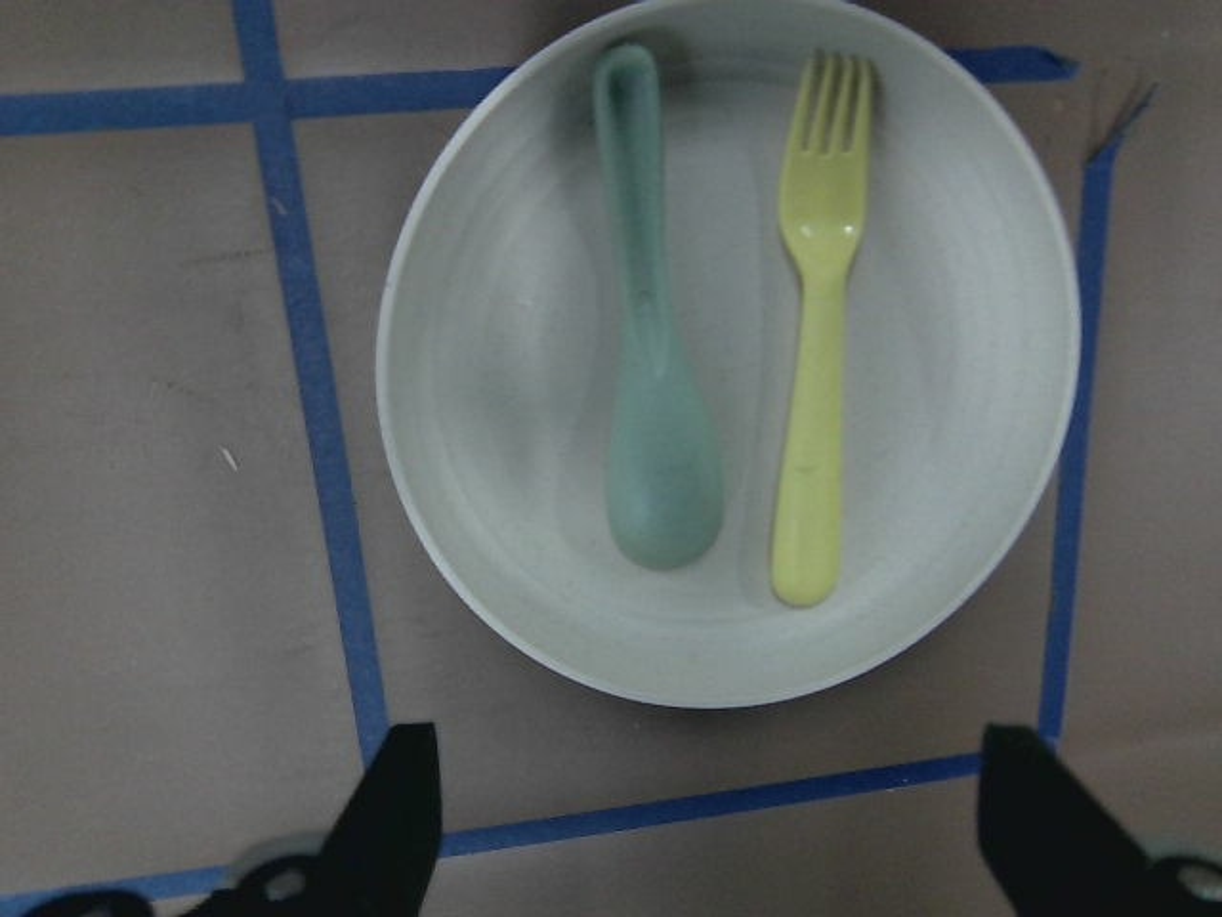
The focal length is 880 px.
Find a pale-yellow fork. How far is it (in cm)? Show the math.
Location: (821, 344)
Edges: (797, 606), (832, 55)
Span in the image = √((832 - 797)² + (606 - 55)²) = 552 px
Real span ≈ 15.6 cm
Depth = focal length × real span / span in the image = 880 × 15.6 / 552 = 24.9 cm
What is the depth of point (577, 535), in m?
0.272
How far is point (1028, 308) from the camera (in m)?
0.254
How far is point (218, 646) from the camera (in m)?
0.272
